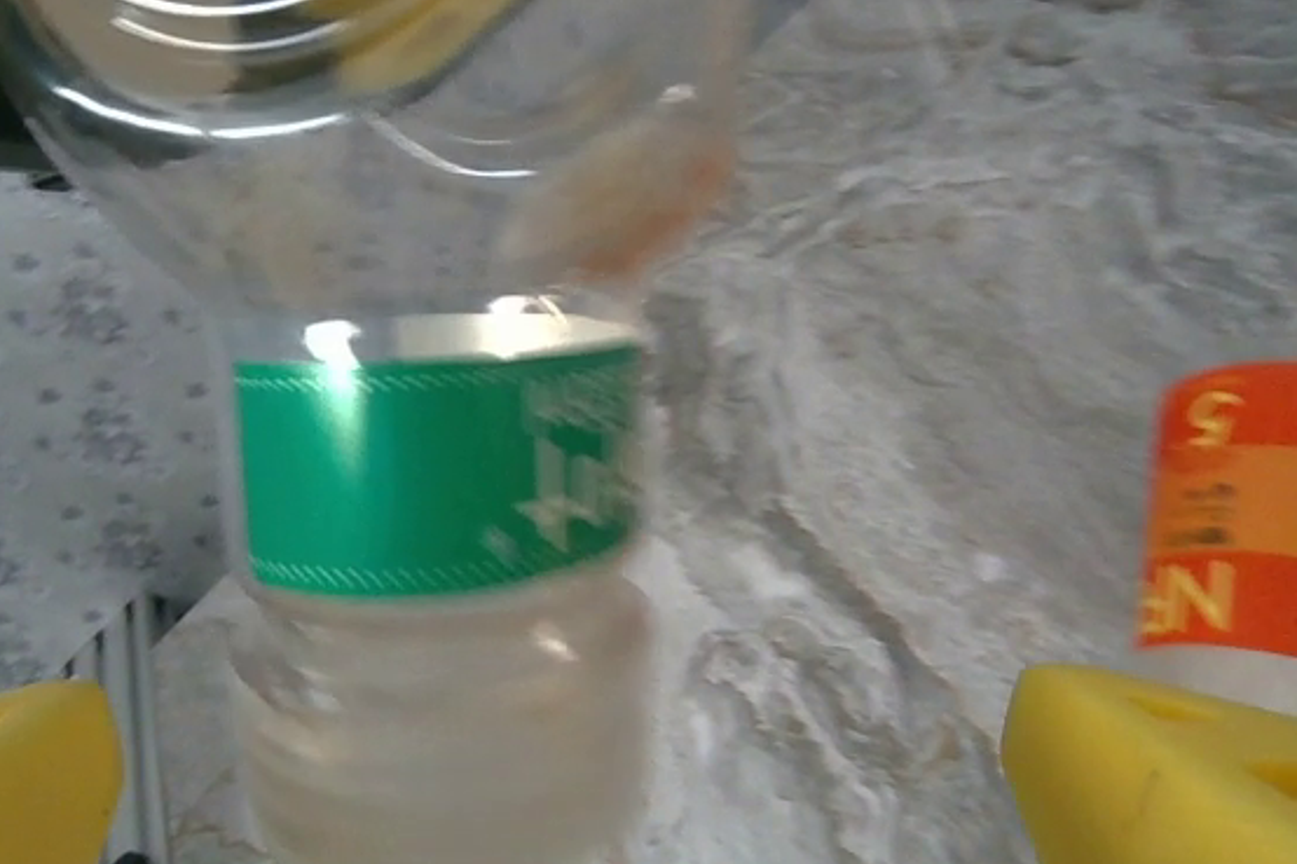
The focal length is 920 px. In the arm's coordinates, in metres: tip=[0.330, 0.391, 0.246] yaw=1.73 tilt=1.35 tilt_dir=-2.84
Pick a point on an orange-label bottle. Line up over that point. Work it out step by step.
Orange-label bottle: at (1216, 511)
Spot straight below the gripper: below the picture
Offset right in the picture: about 0.089 m
Offset up in the picture: about 0.096 m
Picture right, in the arm's axes = (cos(yaw), sin(yaw)) = (cos(1.73), sin(1.73)) = (-0.159, 0.987)
Picture up, in the arm's axes = (-sin(yaw), cos(yaw)) = (-0.987, -0.159)
Move = offset right * picture right + offset up * picture up = 0.089 * (-0.159, 0.987) + 0.096 * (-0.987, -0.159) = (-0.109, 0.073) m
New position = tip + move = (0.330, 0.391) + (-0.109, 0.073) = (0.221, 0.464) m
Distance to move = sqrt((-0.109)^2 + 0.073^2) = 0.131 m
Already lined up (within 0.02 m)? 0.131 >= 0.02, so no
